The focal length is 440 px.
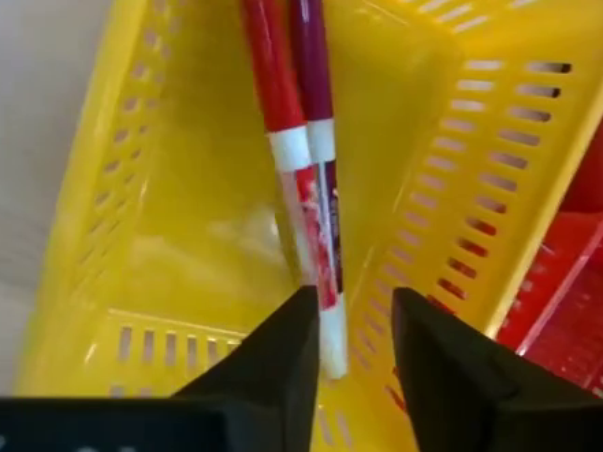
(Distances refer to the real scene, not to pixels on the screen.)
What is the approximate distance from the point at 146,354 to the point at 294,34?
0.105 m

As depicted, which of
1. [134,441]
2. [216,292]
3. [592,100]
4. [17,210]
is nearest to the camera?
[134,441]

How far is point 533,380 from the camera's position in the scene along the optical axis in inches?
2.41

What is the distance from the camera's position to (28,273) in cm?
13.9

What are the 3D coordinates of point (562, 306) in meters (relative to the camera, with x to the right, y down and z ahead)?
(0.127, 0.039, 0.208)

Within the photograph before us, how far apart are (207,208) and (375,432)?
0.092 metres

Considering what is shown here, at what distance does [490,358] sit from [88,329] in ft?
0.361

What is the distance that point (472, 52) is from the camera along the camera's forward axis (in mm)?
144

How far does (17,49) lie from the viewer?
0.121m

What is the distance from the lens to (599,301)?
21.5cm

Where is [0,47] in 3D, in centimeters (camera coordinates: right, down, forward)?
(-7.9, -4.7, 12.0)

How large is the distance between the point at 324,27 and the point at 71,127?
0.266 feet

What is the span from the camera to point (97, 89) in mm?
80

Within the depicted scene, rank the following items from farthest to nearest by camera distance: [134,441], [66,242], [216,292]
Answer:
[216,292] → [66,242] → [134,441]

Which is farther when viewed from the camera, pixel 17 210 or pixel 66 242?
pixel 17 210

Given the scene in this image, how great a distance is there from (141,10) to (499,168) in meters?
0.104

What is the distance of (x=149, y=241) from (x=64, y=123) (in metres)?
0.042

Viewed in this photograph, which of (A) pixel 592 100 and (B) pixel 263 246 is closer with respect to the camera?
(A) pixel 592 100

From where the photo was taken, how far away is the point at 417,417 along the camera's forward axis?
8.5 cm

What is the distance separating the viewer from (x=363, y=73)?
147mm

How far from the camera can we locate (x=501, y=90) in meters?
0.136

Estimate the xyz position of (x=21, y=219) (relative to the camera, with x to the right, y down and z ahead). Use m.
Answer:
(-0.083, -0.002, 0.134)

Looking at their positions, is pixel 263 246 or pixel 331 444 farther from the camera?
pixel 263 246
